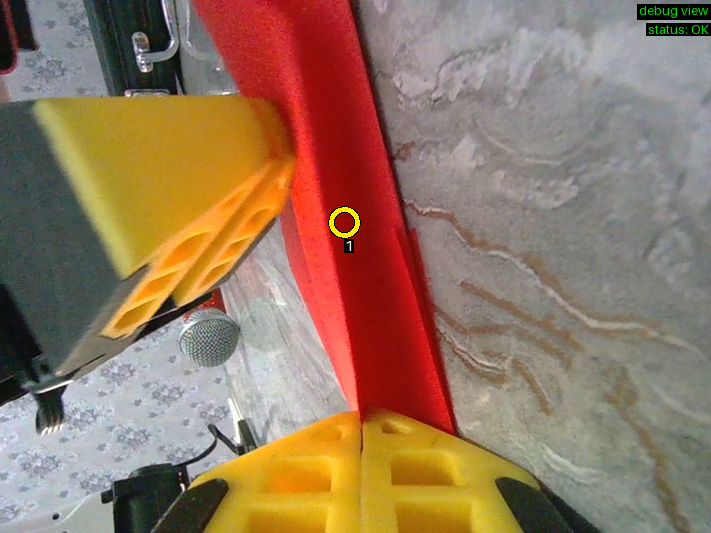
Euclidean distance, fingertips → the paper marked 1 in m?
0.045
